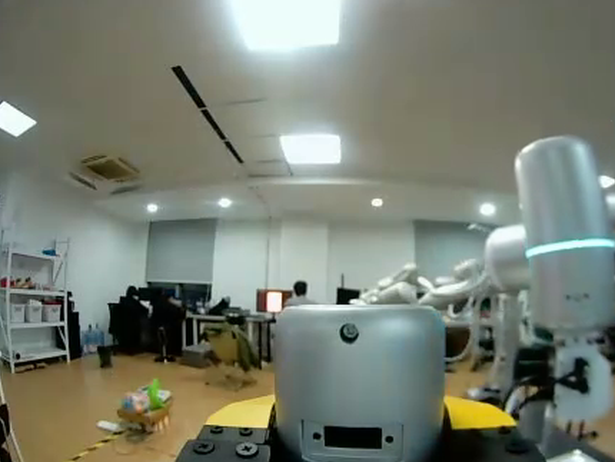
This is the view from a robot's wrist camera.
<question>Of the two, point (411, 128) and point (514, 79), which is closest to the camera?
1) point (411, 128)
2) point (514, 79)</question>
<answer>2</answer>
<question>What's the as-the-crow-flies distance from point (539, 97) to point (411, 128)?
1) 1.21 m
2) 0.78 m</question>
<answer>1</answer>
<question>Depth reading at point (561, 166)?
1) 0.21 m
2) 0.13 m</question>
<answer>1</answer>
<question>i need the depth for point (567, 248)
1) 0.19 m
2) 0.41 m
3) 1.88 m
4) 0.88 m</question>
<answer>1</answer>
<question>Point (156, 251) is further than point (561, 445) by how much?
1) 4.83 m
2) 9.81 m</question>
<answer>1</answer>
<question>distance from camera to point (539, 97)?
1) 3.08 m
2) 1.71 m</question>
<answer>2</answer>
